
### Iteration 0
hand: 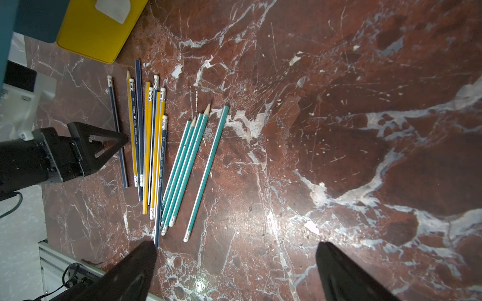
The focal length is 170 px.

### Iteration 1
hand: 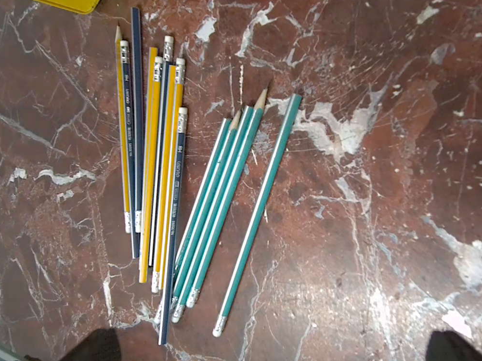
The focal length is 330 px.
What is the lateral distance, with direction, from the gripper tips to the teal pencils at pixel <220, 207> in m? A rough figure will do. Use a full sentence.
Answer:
Compared with the fingertips, the teal pencils at pixel <220, 207> sits off to the side by 0.04 m to the left.
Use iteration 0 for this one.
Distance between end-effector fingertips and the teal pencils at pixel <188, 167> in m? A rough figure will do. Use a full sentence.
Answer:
The teal pencils at pixel <188, 167> is located 0.16 m from the end effector's fingertips.
